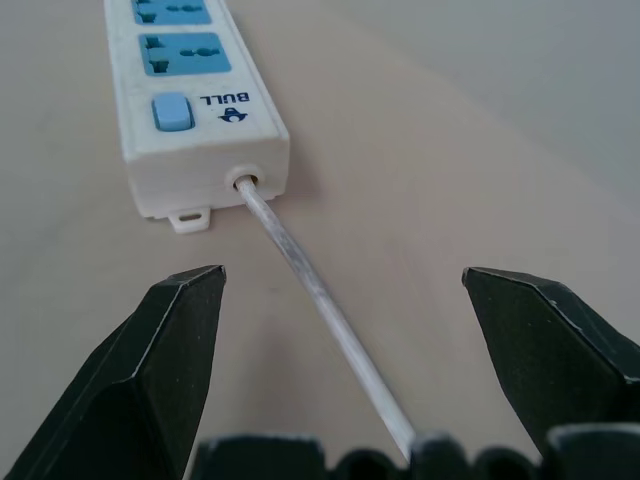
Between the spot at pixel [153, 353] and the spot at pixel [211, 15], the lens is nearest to the spot at pixel [153, 353].
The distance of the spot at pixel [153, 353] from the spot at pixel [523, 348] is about 69 millimetres.
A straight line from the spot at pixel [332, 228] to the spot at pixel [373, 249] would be 20 millimetres long.
